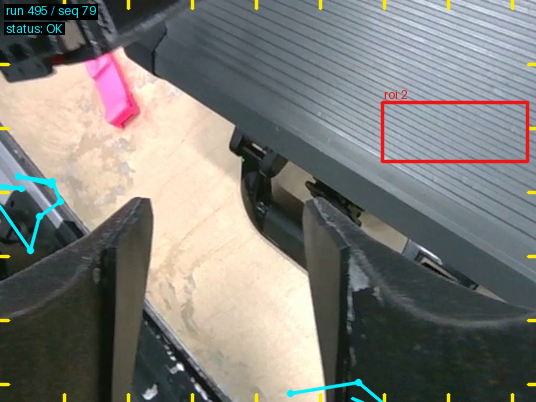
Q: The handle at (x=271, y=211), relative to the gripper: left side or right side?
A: Right.
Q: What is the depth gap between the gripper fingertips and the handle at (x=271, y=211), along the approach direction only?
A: 8.6 centimeters.
